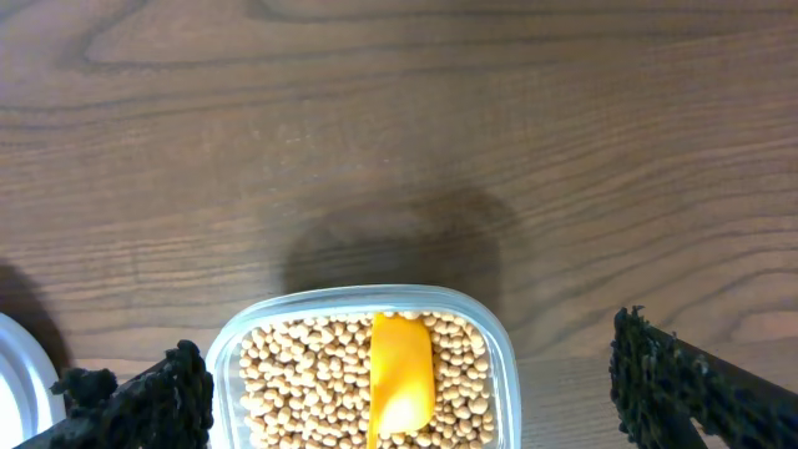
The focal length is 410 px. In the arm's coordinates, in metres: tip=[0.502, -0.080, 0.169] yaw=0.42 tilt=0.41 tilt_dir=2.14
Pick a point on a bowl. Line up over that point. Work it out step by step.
Bowl: pixel (367, 298)
Going straight down, the gripper lands at: (410, 285)
Gap right in the image ≈ -0.022 m
Gap up in the image ≈ -0.007 m
Image right, in the arm's axes = (cos(yaw), sin(yaw)) = (cos(0.42), sin(0.42)) = (0.913, 0.408)
Image up, in the arm's axes = (-sin(yaw), cos(yaw)) = (-0.408, 0.913)
Move = gap right * image right + gap up * image up = -0.022 * (0.913, 0.408) + (-0.007) * (-0.408, 0.913) = (-0.017, -0.015) m
Target = tip + move = (0.502, -0.080) + (-0.017, -0.015) = (0.485, -0.095) m
Length of the move = sqrt((-0.017)^2 + (-0.015)^2) = 0.023 m
Already lined up (within 0.02 m)? 0.023 >= 0.02, so no
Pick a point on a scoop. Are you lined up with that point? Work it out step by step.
Scoop: pixel (403, 378)
Going straight down, the gripper lands at: (410, 285)
Gap right in the image ≈ -0.003 m
Gap up in the image ≈ -0.047 m
Image right, in the arm's axes = (cos(yaw), sin(yaw)) = (cos(0.42), sin(0.42)) = (0.913, 0.408)
Image up, in the arm's axes = (-sin(yaw), cos(yaw)) = (-0.408, 0.913)
Move = gap right * image right + gap up * image up = -0.003 * (0.913, 0.408) + (-0.047) * (-0.408, 0.913) = (0.016, -0.044) m
Target = tip + move = (0.502, -0.080) + (0.016, -0.044) = (0.518, -0.124) m
Length of the move = sqrt(0.016^2 + (-0.044)^2) = 0.047 m
Lined up (within 0.02 m)? 0.047 >= 0.02, so no
